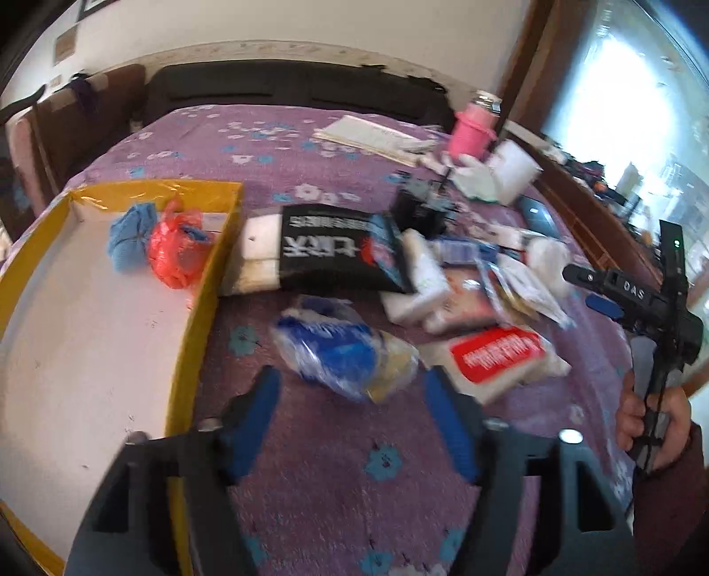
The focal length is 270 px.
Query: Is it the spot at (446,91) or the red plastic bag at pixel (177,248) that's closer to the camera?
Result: red plastic bag at pixel (177,248)
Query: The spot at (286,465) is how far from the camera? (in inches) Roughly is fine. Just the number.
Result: 5
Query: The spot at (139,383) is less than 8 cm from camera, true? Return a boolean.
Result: False
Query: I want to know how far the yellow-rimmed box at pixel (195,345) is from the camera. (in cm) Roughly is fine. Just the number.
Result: 13
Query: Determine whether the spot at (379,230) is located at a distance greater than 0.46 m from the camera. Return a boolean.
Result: False
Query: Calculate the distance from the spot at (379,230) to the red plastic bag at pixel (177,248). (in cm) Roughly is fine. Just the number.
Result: 14
